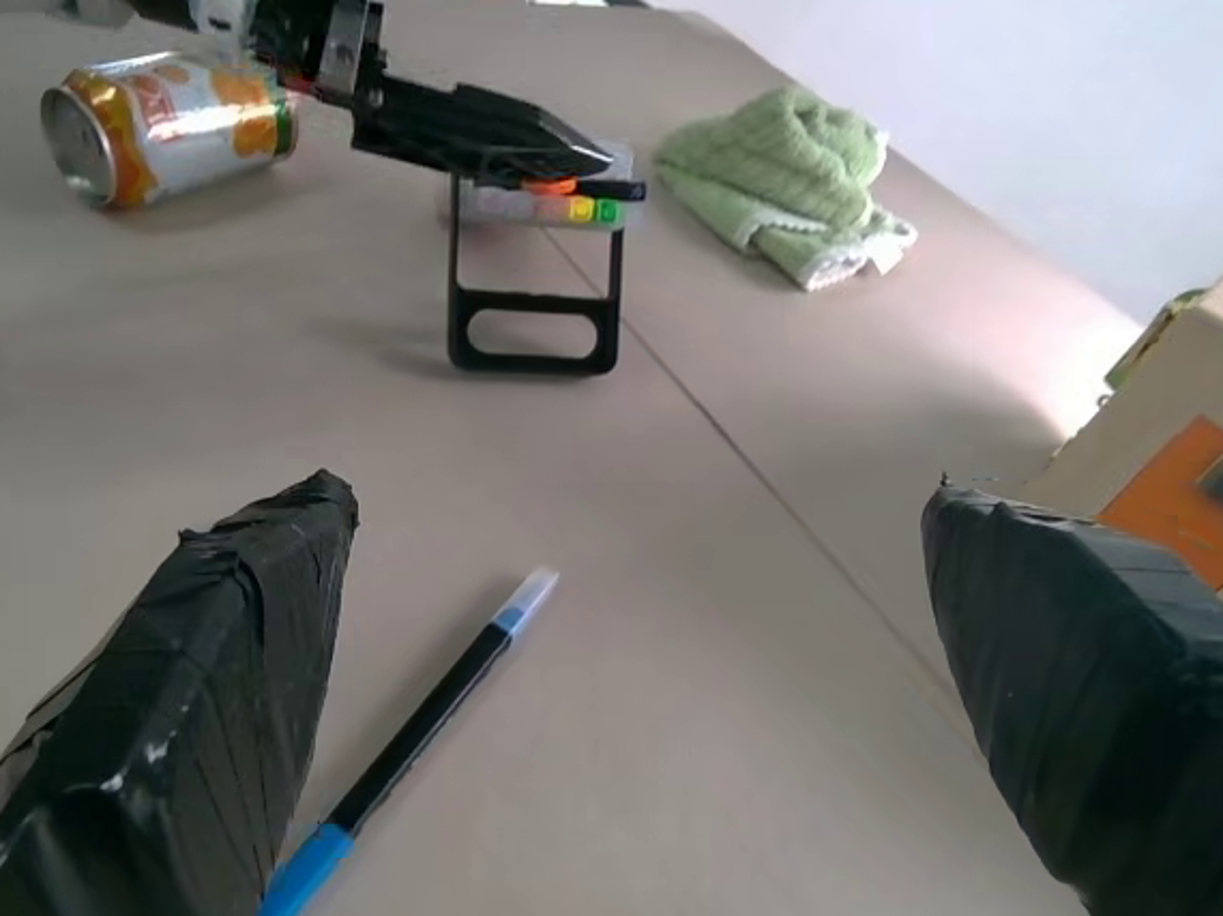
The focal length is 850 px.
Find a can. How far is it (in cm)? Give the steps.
Location: (170, 119)
Opposite edges: (152, 54), (187, 191)
Size in the image = √((187 − 152)² + (191 − 54)²) = 141 px
Real size ≈ 6.3 cm
Distance = focal length × real size / size in the image = 850 × 6.3 / 141 = 38.0 cm
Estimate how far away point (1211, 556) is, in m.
0.304
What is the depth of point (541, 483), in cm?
33.4
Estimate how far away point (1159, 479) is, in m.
0.308
